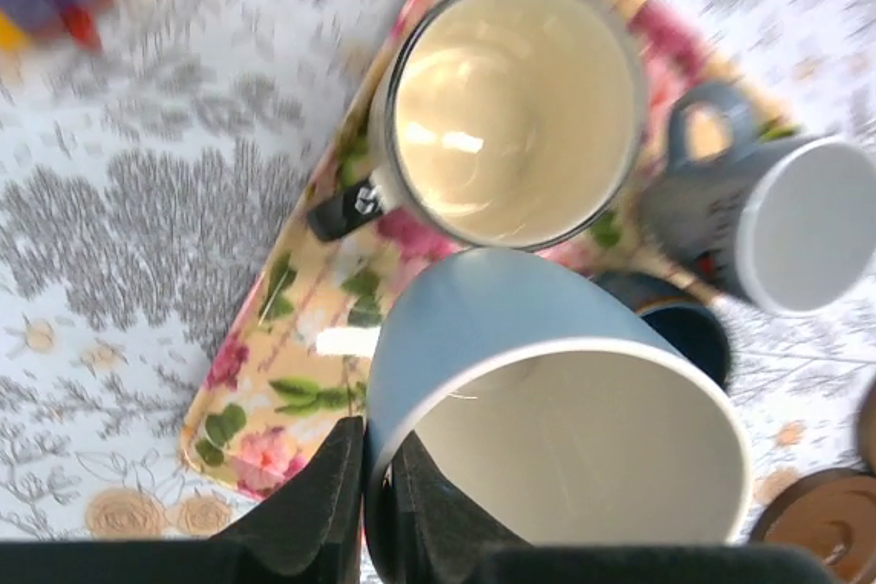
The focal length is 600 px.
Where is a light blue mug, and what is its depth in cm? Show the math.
Position in the image: (775, 219)
Edge pixels: (666, 158), (874, 258)
Span in the image = sqrt((874 - 666)**2 + (258 - 158)**2) = 231 px
Physical span ~ 9.2 cm
Distance = focal length * physical span / span in the image = 600 * 9.2 / 231 = 23.9 cm
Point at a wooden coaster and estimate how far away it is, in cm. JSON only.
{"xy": [830, 514], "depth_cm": 39.1}
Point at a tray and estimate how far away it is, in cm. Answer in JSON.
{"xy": [271, 396], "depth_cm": 30.6}
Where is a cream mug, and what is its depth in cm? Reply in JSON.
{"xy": [510, 103], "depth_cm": 27.1}
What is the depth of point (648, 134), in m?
0.293
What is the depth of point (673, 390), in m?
0.137
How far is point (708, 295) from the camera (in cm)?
32.9
